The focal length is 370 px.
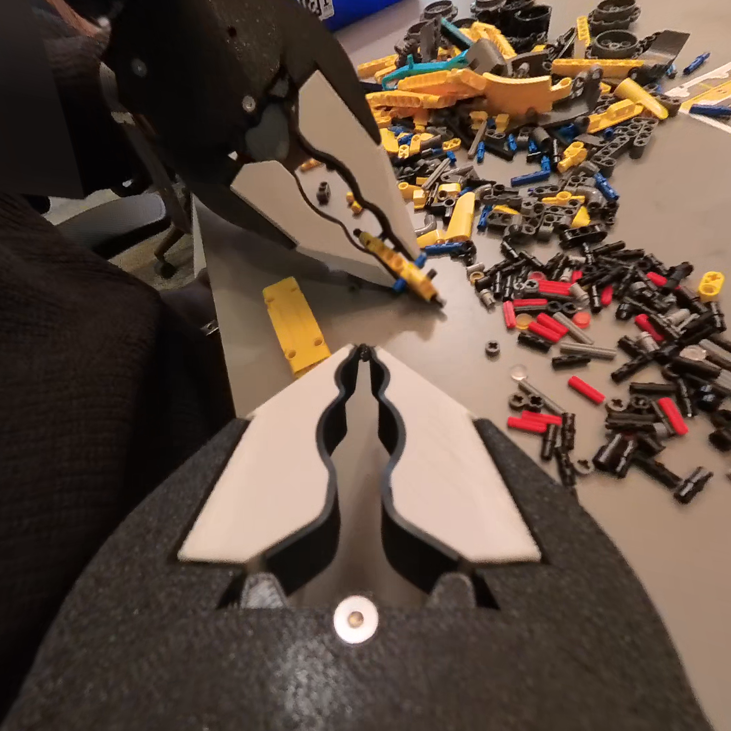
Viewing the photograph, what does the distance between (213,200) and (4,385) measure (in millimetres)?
123

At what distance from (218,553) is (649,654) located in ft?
0.222

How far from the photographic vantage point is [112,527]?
16.6 cm

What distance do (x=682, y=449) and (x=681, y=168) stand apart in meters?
0.187

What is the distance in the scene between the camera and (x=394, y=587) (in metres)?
0.141

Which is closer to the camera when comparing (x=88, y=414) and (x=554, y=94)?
(x=88, y=414)

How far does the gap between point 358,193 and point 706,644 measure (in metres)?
0.226

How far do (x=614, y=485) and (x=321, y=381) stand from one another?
12.5 centimetres

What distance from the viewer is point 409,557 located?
71 mm

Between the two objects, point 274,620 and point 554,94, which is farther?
point 554,94

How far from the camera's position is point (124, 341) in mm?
220

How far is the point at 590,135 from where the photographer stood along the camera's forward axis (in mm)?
260

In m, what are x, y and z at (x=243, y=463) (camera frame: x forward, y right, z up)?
(0.082, -0.027, -0.022)

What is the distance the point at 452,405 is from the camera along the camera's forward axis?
101mm

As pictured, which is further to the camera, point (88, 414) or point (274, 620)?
point (88, 414)

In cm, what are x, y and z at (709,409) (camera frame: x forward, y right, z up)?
(15.0, 14.0, -1.9)

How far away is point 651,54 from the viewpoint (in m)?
0.290

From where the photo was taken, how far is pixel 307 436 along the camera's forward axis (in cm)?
8.9

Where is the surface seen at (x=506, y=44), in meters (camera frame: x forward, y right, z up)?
(0.330, 0.119, 0.269)

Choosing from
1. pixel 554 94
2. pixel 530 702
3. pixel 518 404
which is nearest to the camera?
pixel 530 702

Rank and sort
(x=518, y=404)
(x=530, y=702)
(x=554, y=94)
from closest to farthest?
(x=530, y=702), (x=518, y=404), (x=554, y=94)

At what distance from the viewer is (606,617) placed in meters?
0.054

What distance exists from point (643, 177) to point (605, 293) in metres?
0.104
